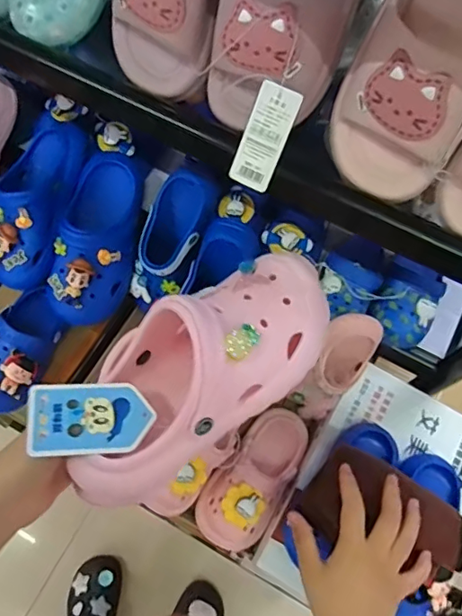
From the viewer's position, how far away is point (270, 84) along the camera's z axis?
47.8 cm

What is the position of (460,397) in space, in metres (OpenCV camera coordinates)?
(0.623, 0.244, 1.457)

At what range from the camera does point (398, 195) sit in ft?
1.657

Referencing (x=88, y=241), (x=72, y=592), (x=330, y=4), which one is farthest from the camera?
(x=72, y=592)

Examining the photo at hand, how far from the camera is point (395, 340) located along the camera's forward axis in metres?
0.676

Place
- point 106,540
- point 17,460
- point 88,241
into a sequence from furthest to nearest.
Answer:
point 106,540, point 88,241, point 17,460

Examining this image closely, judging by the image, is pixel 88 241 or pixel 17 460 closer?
pixel 17 460

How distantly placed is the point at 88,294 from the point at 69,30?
0.306 meters

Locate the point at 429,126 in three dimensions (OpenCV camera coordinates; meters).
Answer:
(0.159, -0.146, 0.431)

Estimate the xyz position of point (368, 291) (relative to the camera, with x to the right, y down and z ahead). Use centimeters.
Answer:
(17.4, -2.1, 68.0)

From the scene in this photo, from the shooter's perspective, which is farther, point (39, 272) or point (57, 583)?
point (57, 583)

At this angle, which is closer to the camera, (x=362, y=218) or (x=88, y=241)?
(x=88, y=241)

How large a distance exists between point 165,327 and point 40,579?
3.523 ft

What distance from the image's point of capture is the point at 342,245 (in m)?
0.740

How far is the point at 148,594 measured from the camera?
1.209 m

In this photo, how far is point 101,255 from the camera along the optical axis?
0.683 metres

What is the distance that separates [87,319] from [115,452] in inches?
15.04

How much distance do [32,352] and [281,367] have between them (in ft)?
1.399

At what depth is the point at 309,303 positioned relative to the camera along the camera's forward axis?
38.8cm

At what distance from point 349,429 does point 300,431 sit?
6.4 centimetres

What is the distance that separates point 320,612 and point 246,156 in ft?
1.335

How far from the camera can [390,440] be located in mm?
646

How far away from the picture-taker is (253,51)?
0.455m
